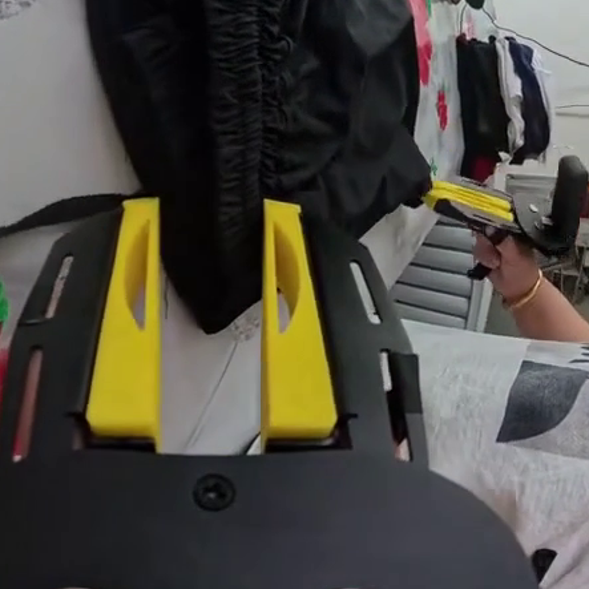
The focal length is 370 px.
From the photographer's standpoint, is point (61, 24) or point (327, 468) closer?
point (327, 468)

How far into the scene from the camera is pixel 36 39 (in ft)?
0.363

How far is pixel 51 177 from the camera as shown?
0.140 m

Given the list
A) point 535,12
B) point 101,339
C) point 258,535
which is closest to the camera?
point 258,535

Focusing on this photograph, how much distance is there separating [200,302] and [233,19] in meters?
0.155

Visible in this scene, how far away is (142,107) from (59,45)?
0.051m

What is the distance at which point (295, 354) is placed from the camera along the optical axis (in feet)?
0.266

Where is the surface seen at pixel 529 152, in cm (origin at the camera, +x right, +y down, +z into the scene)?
(60.9, -31.4, 81.1)

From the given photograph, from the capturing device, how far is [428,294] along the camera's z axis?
1.880 m

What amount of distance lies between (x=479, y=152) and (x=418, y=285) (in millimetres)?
1055

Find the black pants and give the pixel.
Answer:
(258, 59)

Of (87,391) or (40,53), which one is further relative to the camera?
(40,53)

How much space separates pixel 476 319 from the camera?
1.737 meters

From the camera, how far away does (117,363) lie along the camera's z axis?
0.233ft

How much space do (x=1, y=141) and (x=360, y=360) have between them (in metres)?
0.159

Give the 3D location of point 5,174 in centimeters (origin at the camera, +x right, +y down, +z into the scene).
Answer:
(-12.2, -4.6, 12.2)

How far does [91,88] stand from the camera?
0.141m

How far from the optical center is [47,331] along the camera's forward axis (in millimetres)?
71
